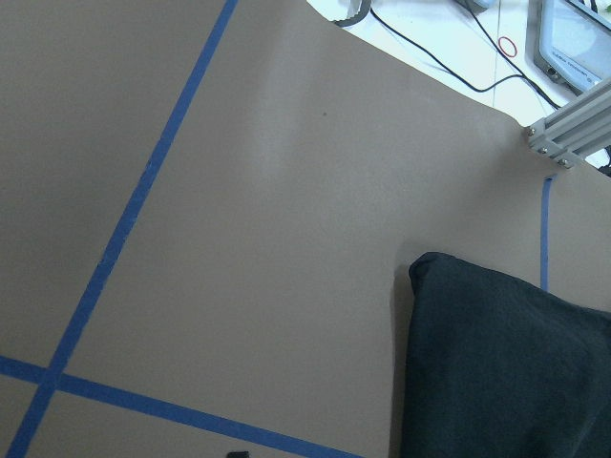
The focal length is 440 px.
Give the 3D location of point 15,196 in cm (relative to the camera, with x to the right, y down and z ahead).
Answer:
(-19.5, -2.4, 29.8)

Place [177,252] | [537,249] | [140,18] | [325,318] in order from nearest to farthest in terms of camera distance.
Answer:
[177,252] < [325,318] < [140,18] < [537,249]

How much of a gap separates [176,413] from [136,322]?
0.066 m

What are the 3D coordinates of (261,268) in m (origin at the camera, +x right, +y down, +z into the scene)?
(-0.035, 0.029, 0.349)

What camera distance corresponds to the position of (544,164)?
528 millimetres

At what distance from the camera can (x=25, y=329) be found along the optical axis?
0.904 feet

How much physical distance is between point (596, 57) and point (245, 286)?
84.5 cm

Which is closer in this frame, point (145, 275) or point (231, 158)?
point (145, 275)

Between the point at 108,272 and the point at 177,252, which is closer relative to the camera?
the point at 108,272

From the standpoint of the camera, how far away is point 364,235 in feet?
1.303

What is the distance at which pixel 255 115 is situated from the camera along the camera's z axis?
1.291 ft

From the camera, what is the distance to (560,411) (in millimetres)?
392

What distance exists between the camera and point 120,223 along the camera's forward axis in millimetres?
319

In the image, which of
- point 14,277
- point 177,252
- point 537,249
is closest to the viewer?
point 14,277

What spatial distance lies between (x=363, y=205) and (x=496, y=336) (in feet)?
0.562

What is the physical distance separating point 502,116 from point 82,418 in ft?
1.687

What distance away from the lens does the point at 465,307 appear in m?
0.408

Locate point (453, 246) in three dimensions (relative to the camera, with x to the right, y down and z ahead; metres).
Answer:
(0.144, 0.015, 0.434)

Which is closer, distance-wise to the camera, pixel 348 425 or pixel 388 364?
pixel 348 425

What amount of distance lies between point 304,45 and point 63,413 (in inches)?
14.72

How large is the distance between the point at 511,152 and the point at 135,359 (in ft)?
1.470

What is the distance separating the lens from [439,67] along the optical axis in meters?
0.681

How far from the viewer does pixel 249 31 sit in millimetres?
422
